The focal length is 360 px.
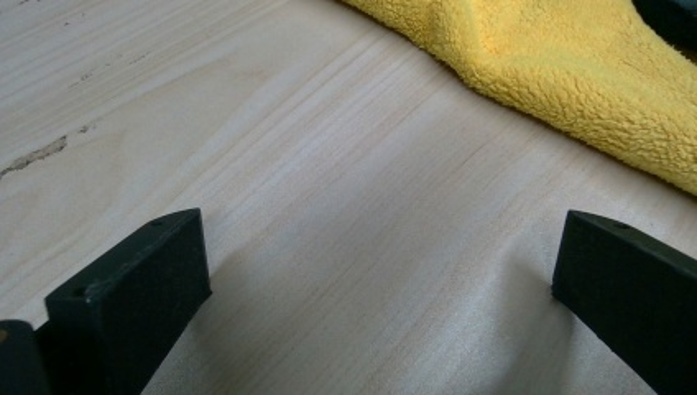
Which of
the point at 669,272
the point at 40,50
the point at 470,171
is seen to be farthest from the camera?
the point at 40,50

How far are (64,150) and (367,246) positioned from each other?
105 millimetres

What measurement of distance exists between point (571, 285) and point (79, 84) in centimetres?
17.0

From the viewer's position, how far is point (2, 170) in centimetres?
11.4

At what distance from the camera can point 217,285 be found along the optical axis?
99mm

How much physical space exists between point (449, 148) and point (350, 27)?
0.07 meters

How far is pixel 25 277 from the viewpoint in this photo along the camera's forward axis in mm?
99

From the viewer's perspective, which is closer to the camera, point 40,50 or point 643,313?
point 643,313

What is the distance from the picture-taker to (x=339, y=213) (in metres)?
0.11

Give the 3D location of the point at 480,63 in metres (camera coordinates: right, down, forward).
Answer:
(0.047, -0.048, 0.127)

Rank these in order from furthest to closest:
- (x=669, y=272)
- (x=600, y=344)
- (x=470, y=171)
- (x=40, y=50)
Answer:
1. (x=40, y=50)
2. (x=470, y=171)
3. (x=600, y=344)
4. (x=669, y=272)

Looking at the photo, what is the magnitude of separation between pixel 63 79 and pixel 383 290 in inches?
5.48

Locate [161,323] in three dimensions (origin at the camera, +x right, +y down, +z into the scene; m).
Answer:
(-0.035, 0.024, 0.066)

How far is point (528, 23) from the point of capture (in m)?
0.14

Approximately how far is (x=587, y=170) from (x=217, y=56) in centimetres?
13.9

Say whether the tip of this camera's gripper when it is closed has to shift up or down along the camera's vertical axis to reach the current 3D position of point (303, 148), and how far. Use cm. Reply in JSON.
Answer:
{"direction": "up", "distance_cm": 2.4}

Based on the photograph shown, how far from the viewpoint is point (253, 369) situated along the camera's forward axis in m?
0.09

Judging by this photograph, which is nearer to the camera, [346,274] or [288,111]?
[346,274]

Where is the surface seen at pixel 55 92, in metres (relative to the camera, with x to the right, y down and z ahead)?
(-0.107, -0.038, 0.129)

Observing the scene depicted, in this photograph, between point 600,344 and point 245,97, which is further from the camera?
point 245,97

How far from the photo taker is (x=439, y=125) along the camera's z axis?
12.4 cm

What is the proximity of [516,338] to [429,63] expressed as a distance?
0.10 metres

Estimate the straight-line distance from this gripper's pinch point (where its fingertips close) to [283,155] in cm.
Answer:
3.8

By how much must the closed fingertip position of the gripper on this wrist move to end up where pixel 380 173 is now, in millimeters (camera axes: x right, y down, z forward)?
(1, -15, 2)

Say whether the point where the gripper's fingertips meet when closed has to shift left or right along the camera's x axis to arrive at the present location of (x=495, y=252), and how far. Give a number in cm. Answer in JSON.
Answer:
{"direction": "right", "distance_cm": 3.3}

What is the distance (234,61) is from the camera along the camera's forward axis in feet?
0.45

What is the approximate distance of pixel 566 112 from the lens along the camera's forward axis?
118 mm
